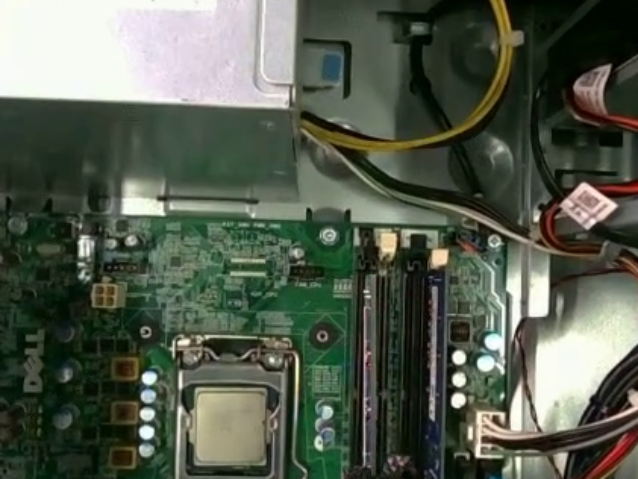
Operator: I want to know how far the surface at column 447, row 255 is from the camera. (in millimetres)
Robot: about 263 mm
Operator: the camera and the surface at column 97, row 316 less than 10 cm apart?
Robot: no
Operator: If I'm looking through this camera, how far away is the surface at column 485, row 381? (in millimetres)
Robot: about 252 mm
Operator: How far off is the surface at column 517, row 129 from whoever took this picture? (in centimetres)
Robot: about 27.7 cm
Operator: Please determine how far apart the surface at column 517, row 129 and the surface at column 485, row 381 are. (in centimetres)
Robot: about 11.6 cm
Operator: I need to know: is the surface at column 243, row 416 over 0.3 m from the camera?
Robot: no
